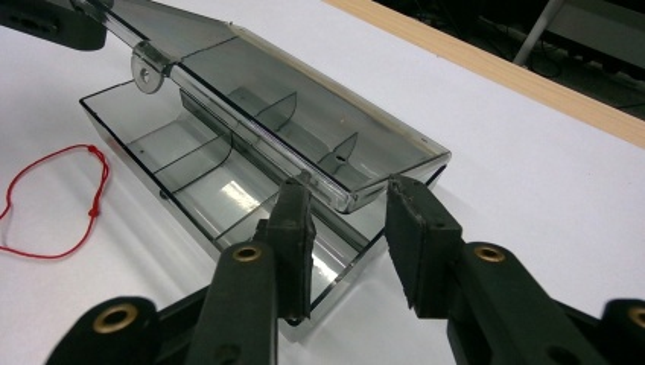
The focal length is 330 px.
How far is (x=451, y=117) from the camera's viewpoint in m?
0.286

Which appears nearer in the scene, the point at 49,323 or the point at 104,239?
the point at 49,323

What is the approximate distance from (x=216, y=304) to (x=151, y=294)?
0.467 ft

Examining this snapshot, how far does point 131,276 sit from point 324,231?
109mm

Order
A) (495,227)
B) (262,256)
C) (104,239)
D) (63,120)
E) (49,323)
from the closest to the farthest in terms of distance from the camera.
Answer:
(262,256) < (49,323) < (104,239) < (495,227) < (63,120)

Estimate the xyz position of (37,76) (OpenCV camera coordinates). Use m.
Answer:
(-0.234, -0.088, 0.271)

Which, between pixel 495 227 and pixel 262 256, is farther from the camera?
pixel 495 227

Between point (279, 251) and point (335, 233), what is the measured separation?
12.9cm

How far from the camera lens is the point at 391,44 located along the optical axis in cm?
35.5

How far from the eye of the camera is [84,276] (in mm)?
175

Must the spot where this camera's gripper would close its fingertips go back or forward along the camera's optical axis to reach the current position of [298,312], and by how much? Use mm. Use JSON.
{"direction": "back", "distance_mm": 36}

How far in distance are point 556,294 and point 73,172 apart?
310mm

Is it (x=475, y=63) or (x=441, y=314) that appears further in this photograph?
(x=475, y=63)

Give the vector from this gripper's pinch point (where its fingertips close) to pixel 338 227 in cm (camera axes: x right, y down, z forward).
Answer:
(0.1, 1.8, 8.6)

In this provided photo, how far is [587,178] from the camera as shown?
253 mm

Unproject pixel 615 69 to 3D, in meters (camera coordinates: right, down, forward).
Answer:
(1.416, -0.548, 1.578)

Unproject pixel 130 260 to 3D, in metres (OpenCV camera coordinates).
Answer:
(-0.106, 0.043, 0.182)

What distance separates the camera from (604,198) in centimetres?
24.2

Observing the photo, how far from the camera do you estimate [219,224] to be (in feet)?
0.659

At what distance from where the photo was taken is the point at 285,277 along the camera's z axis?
7.4cm

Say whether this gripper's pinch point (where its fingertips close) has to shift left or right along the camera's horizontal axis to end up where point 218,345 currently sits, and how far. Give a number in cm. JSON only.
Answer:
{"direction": "left", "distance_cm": 2.4}

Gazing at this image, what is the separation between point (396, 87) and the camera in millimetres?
307

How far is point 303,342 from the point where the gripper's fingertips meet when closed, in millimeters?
90

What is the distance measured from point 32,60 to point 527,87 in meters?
0.487

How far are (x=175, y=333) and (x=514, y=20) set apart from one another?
7.367 ft

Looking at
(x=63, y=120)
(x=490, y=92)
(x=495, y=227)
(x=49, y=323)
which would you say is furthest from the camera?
(x=490, y=92)

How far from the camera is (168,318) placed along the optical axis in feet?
0.206
